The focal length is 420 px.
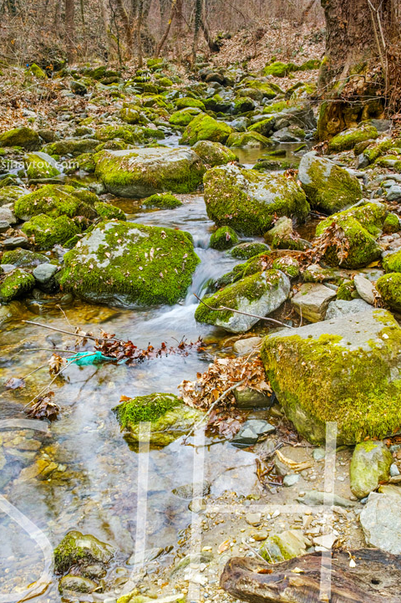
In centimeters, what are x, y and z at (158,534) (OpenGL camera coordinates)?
(-26, -143, -268)

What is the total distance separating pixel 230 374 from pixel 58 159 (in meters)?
9.60

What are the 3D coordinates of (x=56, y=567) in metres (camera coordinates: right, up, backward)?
(-0.80, -1.48, -2.45)

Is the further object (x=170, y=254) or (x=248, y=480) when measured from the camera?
(x=170, y=254)

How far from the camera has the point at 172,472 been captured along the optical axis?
10.3ft

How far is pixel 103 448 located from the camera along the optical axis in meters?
3.37

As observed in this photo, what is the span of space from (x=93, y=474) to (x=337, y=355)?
1.95m

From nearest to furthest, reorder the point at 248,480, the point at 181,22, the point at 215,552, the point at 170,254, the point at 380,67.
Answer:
the point at 215,552 < the point at 248,480 < the point at 170,254 < the point at 380,67 < the point at 181,22

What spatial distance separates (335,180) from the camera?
6924mm

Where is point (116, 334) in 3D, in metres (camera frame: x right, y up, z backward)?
(-0.99, -0.39, -5.04)

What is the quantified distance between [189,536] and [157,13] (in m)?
35.2

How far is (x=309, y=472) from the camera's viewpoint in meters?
2.81

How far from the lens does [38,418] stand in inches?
146

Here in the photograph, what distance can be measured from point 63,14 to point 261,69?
37.2 ft

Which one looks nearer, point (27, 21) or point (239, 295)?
point (239, 295)

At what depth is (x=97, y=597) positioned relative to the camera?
7.42ft

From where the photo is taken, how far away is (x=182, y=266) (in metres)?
5.83

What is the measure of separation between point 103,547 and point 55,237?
5.24m

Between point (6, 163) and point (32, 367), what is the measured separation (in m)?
7.80

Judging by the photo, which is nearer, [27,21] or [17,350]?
[17,350]

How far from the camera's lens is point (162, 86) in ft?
66.0

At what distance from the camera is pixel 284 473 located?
113 inches

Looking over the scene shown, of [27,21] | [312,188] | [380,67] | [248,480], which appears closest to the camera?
[248,480]
